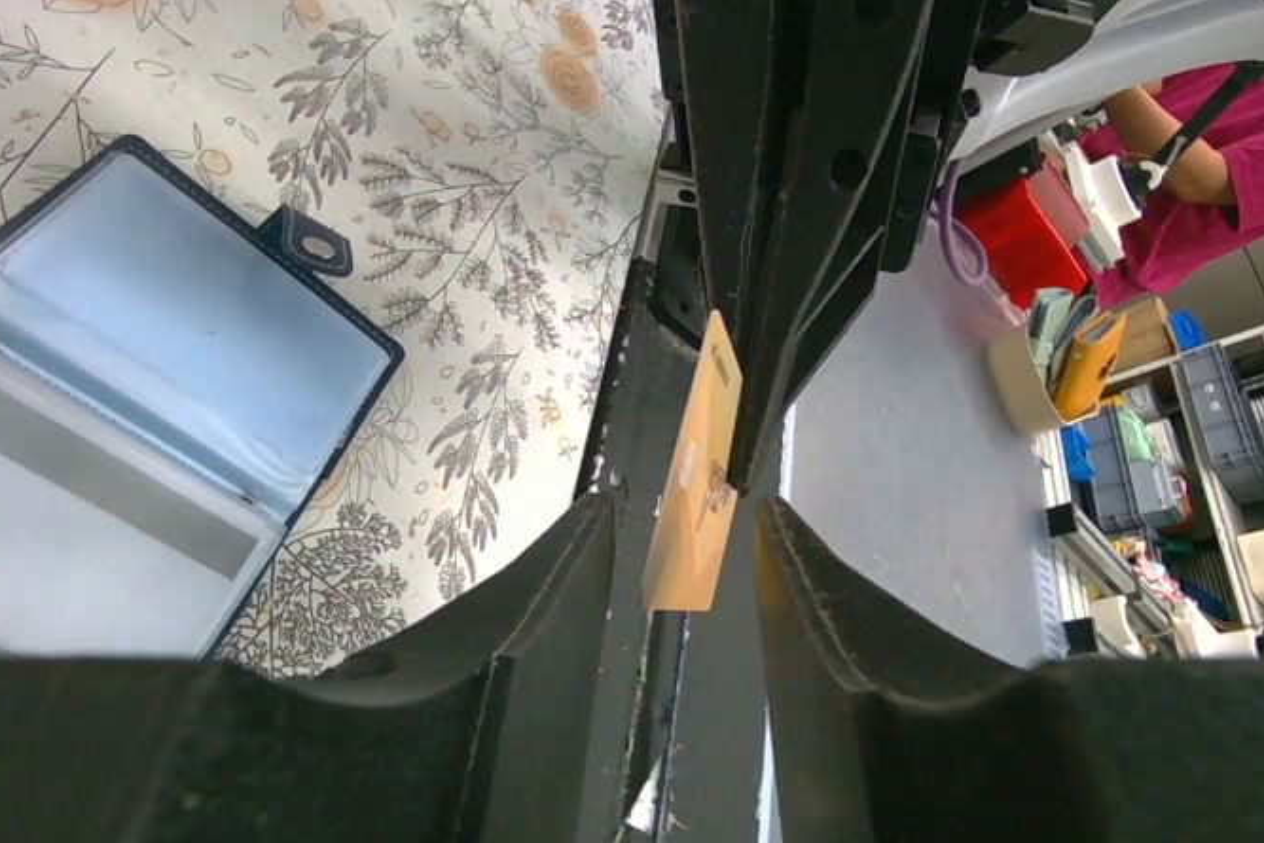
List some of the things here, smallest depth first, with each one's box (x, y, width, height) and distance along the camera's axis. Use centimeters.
1. beige container: [987, 326, 112, 108]; 74.4 cm
2. gray plastic bin: [1128, 458, 58, 72]; 375.4 cm
3. gray plastic bin: [1082, 407, 61, 127]; 388.5 cm

